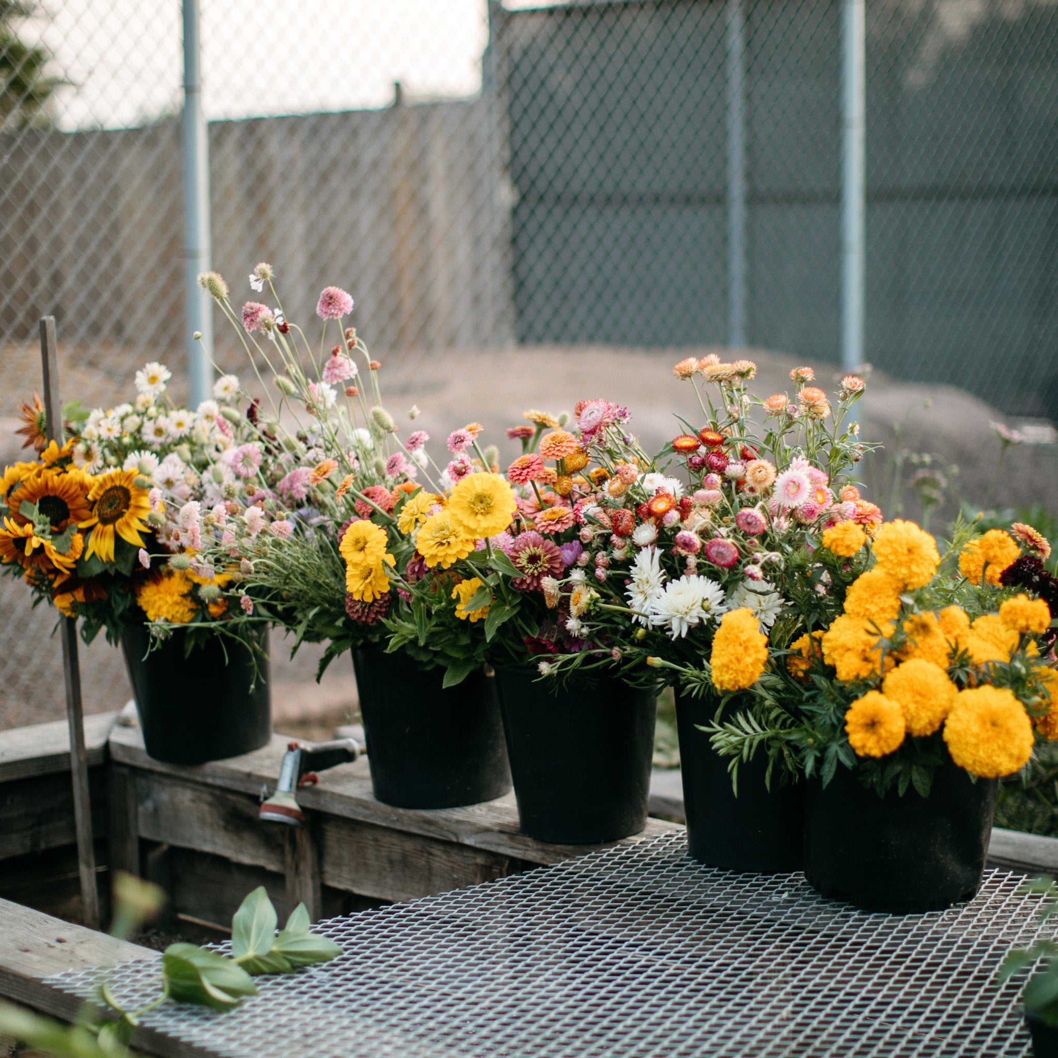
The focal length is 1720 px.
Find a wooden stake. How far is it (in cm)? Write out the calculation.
Pixel: (70, 651)
Endpoints: (45, 316), (91, 926)
Size in the image = √((91 - 45)² + (926 - 316)²) = 612 px
True size ≈ 96.6 cm
Depth = focal length × true size / size in the image = 1720 × 96.6 / 612 = 271.5 cm
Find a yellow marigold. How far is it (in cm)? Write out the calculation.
Pixel: (988, 732)
Endpoints: (968, 691), (1009, 775)
Size in the image = √((1009 - 968)² + (775 - 691)²) = 93 px
True size ≈ 9.9 cm
Depth = focal length × true size / size in the image = 1720 × 9.9 / 93 = 183.1 cm
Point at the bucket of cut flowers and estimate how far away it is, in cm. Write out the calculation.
Pixel: (362, 551)
Endpoints: (256, 268), (451, 805)
Size in the image = √((451 - 256)² + (805 - 268)²) = 571 px
True size ≈ 81.6 cm
Depth = focal length × true size / size in the image = 1720 × 81.6 / 571 = 245.8 cm
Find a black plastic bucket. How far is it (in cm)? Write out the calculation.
Pixel: (899, 840)
Endpoints: (804, 849), (990, 834)
Size in the image = √((990 - 804)² + (849 - 834)²) = 187 px
True size ≈ 21.7 cm
Depth = focal length × true size / size in the image = 1720 × 21.7 / 187 = 199.6 cm
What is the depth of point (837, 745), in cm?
192.7
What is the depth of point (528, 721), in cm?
226.7
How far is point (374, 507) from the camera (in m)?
2.405
